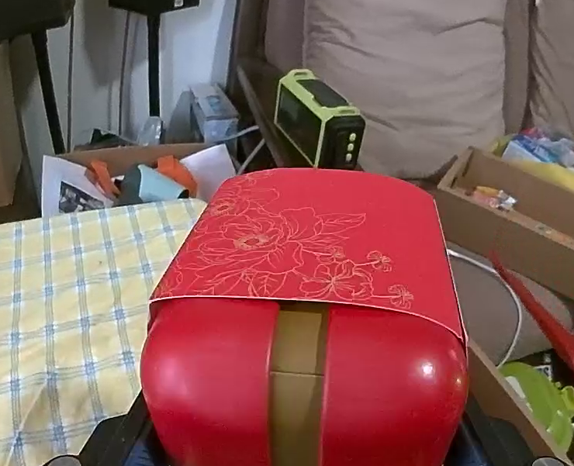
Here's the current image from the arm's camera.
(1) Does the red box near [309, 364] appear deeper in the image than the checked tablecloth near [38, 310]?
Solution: No.
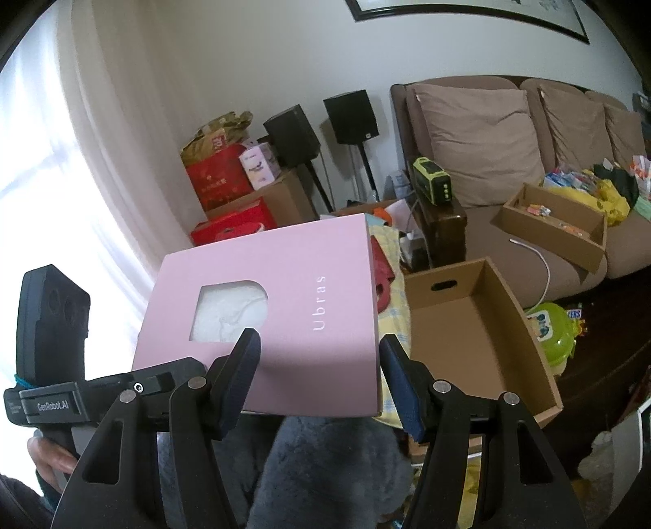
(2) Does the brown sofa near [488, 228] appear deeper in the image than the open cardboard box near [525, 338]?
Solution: Yes.
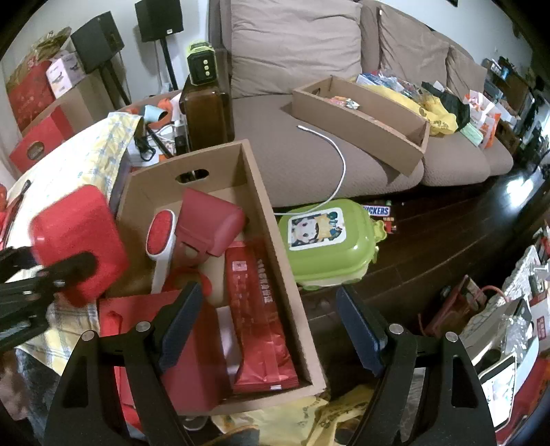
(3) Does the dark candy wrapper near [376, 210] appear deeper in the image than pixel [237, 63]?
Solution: Yes.
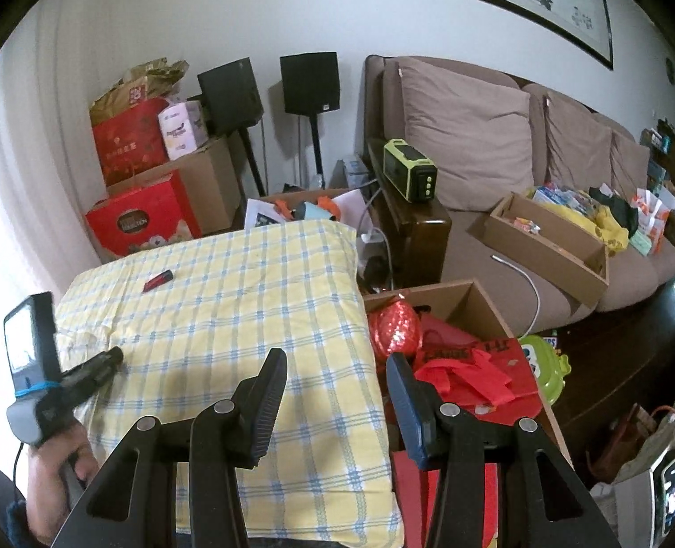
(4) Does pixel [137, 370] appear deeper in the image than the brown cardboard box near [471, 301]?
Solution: No.
